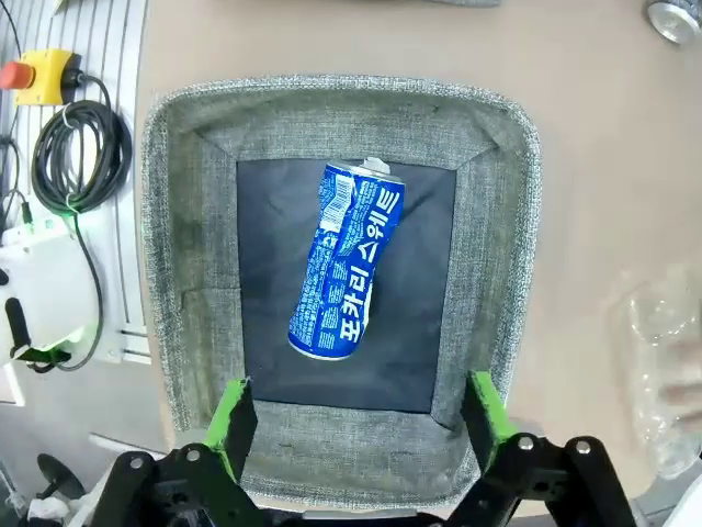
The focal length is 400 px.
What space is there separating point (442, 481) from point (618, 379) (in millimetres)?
198

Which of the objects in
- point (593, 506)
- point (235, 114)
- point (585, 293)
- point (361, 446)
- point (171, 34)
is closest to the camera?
point (593, 506)

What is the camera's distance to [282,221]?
0.930 feet

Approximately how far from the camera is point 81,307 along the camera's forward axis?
42.1cm

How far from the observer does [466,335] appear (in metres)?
0.288

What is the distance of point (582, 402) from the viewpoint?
32.0 cm

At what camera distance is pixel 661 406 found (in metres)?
0.319

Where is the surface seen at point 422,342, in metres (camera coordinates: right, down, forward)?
(0.056, 0.054, 0.302)

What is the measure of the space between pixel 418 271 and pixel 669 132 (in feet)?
0.854

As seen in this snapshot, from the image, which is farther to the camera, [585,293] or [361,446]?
[361,446]

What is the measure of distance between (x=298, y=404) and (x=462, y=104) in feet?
0.865

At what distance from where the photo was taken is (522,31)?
0.241 metres

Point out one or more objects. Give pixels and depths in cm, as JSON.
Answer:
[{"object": "Can basket", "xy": [177, 220], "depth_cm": 23.8}]

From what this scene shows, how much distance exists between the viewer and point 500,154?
23.4 centimetres

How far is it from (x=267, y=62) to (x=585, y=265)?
0.296m

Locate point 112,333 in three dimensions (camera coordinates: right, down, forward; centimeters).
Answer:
(-33.1, 8.4, 47.6)

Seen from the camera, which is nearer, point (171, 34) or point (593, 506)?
point (593, 506)

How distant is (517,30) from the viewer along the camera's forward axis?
0.792ft
